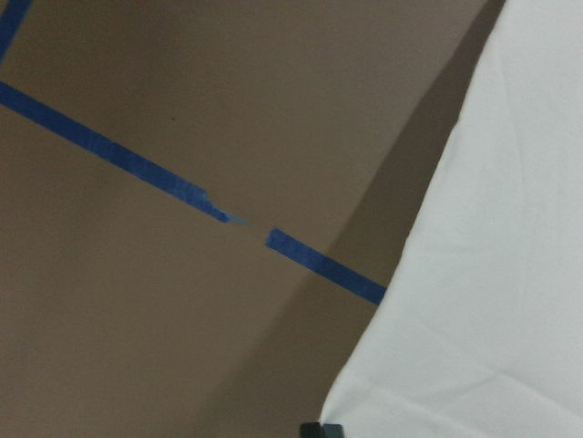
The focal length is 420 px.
viewer distance to the spot at column 143, row 380 ... 214 millimetres
spatial distance the spot at column 545, row 280 to the spot at column 430, row 422 ... 95 millimetres
the spot at column 306, row 280–the spot at column 167, row 242 distance ... 73 millimetres
the spot at column 345, row 344 range from camera ... 218 millimetres
depth reading for the spot at column 167, row 242 ... 212 millimetres
measured distance the spot at column 345, row 344 to the spot at column 77, row 337 ... 135 millimetres
the spot at column 306, row 280 distance to camera ... 216 millimetres
